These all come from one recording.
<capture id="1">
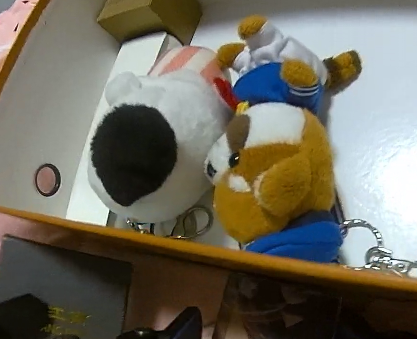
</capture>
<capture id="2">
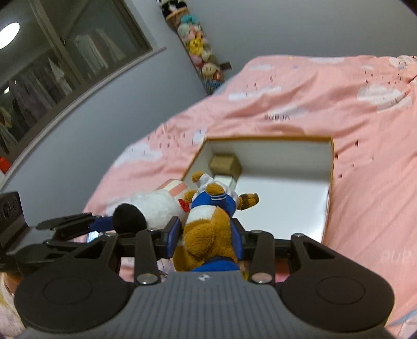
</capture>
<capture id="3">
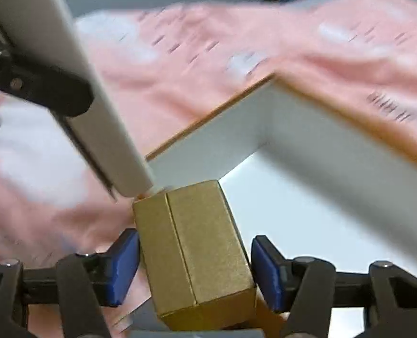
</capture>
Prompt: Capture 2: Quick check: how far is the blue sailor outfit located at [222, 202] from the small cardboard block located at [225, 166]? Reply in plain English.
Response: The direct distance between the blue sailor outfit located at [222, 202] and the small cardboard block located at [225, 166] works out to 30.9 cm.

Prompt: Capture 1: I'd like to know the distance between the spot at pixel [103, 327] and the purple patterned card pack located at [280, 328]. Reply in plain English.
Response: The 3D distance between the spot at pixel [103, 327] and the purple patterned card pack located at [280, 328] comes to 9.2 cm.

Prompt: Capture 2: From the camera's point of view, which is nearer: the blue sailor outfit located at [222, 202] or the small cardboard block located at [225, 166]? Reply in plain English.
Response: Comparing the blue sailor outfit located at [222, 202] with the small cardboard block located at [225, 166], the nearer to the camera is the blue sailor outfit.

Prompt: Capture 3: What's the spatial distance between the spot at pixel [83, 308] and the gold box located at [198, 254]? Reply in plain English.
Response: Between the spot at pixel [83, 308] and the gold box located at [198, 254], the distance is 5.8 cm.

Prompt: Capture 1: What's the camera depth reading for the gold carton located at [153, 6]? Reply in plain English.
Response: In camera coordinates, the gold carton located at [153, 6] has a depth of 23.9 cm.

